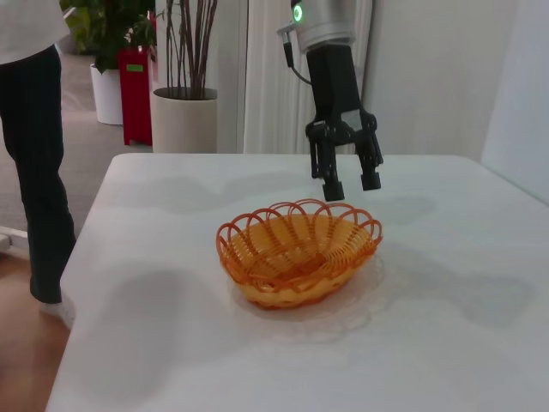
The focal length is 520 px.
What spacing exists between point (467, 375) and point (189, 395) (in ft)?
0.683

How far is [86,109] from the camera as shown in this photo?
4.123 meters

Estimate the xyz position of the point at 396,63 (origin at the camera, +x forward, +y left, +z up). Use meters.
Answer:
(1.437, -0.321, 0.396)

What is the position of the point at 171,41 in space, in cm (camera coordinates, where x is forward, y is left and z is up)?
(266.5, 55.6, 84.4)

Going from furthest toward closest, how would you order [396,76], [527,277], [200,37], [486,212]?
1. [200,37]
2. [396,76]
3. [486,212]
4. [527,277]

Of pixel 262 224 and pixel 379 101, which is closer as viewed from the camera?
pixel 262 224

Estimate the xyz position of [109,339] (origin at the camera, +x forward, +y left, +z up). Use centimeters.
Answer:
(41.7, 13.6, -10.5)

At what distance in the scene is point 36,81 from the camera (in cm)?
132.9

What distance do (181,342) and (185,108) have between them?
6.451 feet

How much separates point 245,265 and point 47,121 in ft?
3.656

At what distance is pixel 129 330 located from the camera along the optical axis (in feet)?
1.406

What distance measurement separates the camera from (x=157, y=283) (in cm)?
49.6

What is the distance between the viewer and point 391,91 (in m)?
1.478

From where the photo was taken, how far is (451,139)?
3.716 ft

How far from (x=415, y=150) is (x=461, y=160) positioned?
0.396 m

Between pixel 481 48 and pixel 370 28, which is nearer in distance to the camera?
pixel 481 48

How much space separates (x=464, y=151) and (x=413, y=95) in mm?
311

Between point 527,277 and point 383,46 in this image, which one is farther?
point 383,46

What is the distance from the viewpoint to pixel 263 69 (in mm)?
1702

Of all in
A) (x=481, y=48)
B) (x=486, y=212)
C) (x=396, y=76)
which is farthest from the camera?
(x=396, y=76)

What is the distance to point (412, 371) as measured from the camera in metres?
0.399

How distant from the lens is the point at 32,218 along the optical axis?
5.109 feet

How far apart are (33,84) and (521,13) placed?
112.5cm
